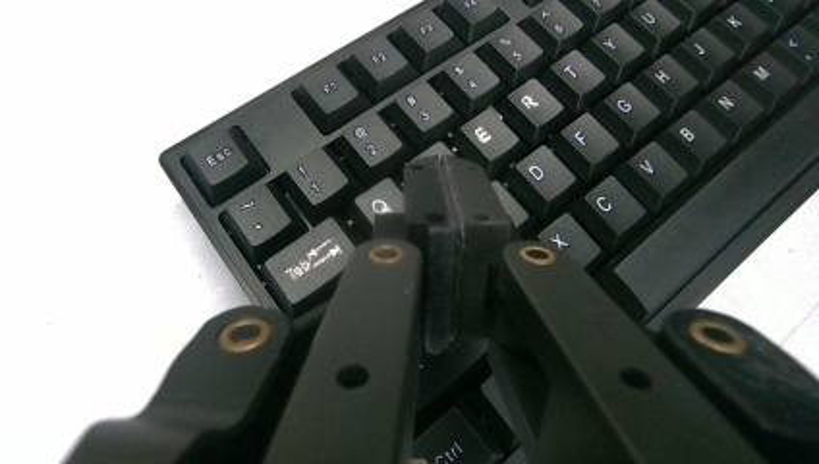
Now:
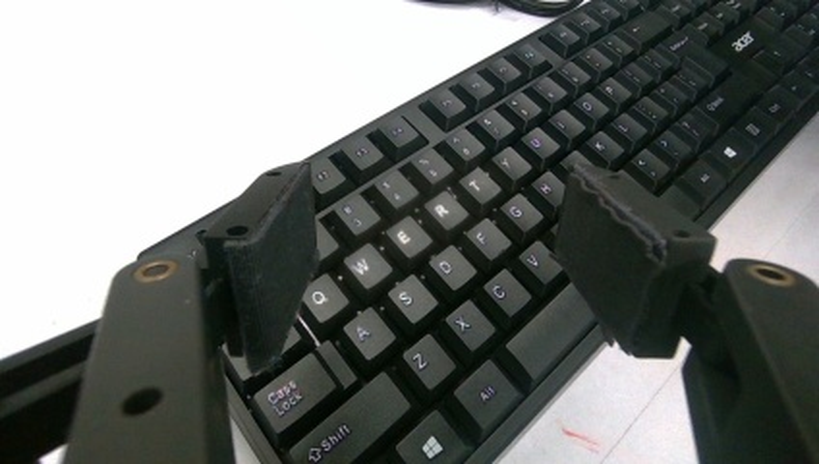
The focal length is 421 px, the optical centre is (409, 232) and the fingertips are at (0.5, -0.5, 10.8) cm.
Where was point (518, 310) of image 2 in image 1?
[629, 227]
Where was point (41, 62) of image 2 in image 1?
out of view
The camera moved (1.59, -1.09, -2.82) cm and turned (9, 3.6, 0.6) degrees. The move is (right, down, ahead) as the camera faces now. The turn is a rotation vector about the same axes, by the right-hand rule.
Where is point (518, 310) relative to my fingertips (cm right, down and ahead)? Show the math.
Same point in image 1: (629, 227)
Lens distortion: small
Without the rotation = (629, 227) rotated by (-9, -3.6, -0.6) degrees = (599, 291)
Parallax in x = 599 - 518 = 81 px
Pixels from centre = 599 - 409 = 190 px
Depth = (focal length · move right - pixels from centre · move ahead) / parallax = (421 · 1.59 - 190 · (-2.82)) / 81 = (669.39 - (-535.8)) / 81 = 1205.19 / 81 = 14.9 cm
Right of the camera = (x - centre x) · depth / focal length = (518 - 409) · 14.9 / 421 = 3.9 cm
Down from the camera = (y - centre y) · depth / focal length = (310 - 232) · 14.9 / 421 = 2.8 cm
Offset = (right, down, depth) - fingertips = (3.9, 2.8, 14.9) - (0.5, -0.5, 10.8) = (3.4, 3.3, 4.1) cm
Between the fingers? no
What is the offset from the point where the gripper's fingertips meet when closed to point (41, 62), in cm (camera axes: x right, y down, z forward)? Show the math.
Same point in image 1: out of view, so can't triangulate
Depth ≈ 20.7 cm
Right of the camera ≈ -18.3 cm
Down from the camera ≈ -8.4 cm
Offset = (right, down, depth) - fingertips = (-18.3, -8.4, 20.7) - (0.5, -0.5, 10.8) = (-18.8, -7.9, 9.9) cm
Between the fingers? no
